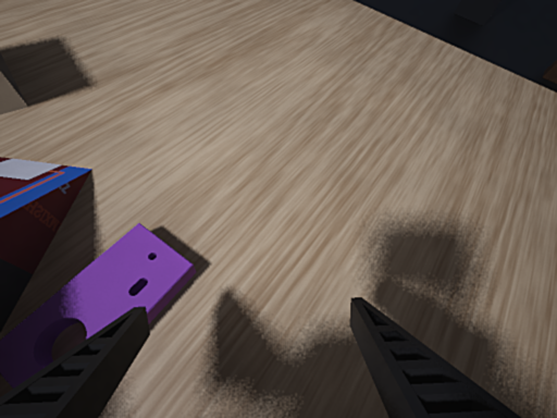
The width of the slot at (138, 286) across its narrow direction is 5 mm.
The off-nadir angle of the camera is 32 deg.
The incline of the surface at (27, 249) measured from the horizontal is 90 deg.
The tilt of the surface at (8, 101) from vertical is 0 deg.
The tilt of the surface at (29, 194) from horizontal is 32 deg.
